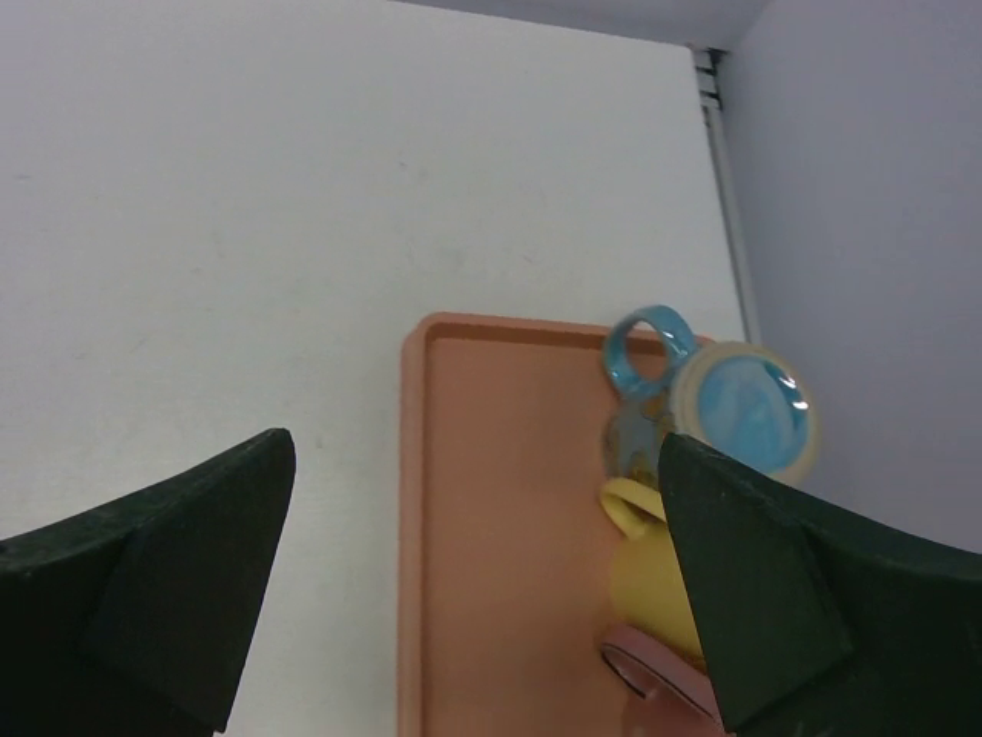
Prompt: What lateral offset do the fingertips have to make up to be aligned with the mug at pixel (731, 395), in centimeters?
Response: 12.8 centimeters to the right

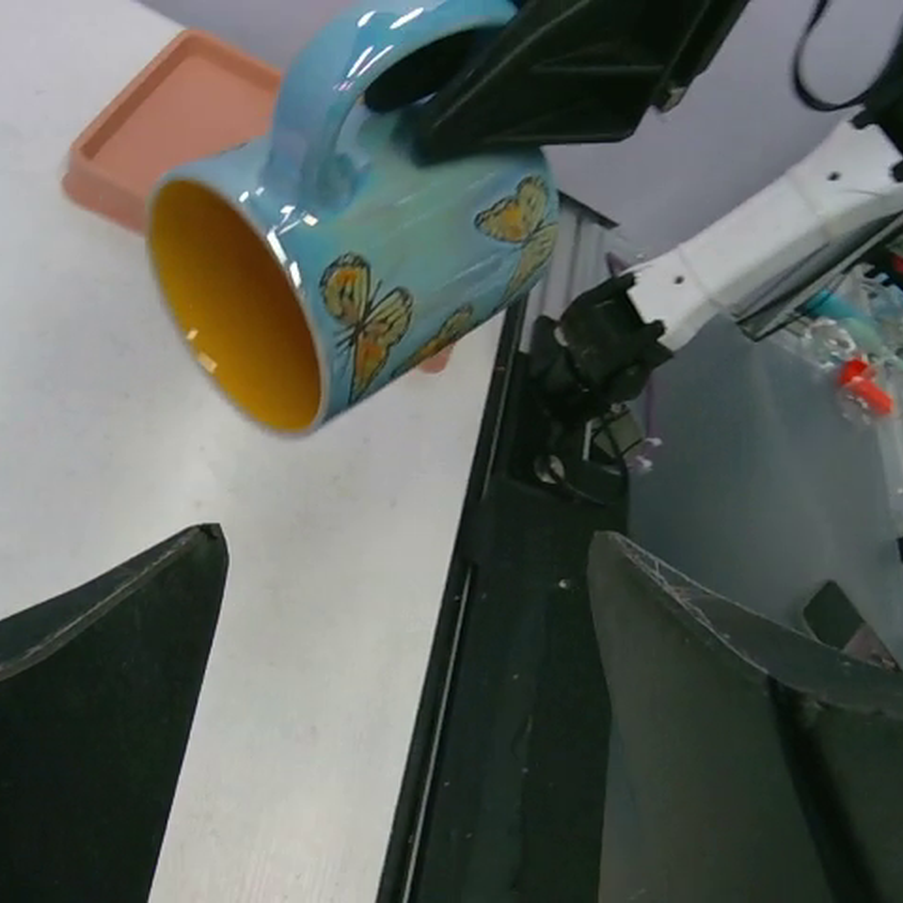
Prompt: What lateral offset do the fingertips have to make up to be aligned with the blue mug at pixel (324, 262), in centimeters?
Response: 2.1 centimeters to the left

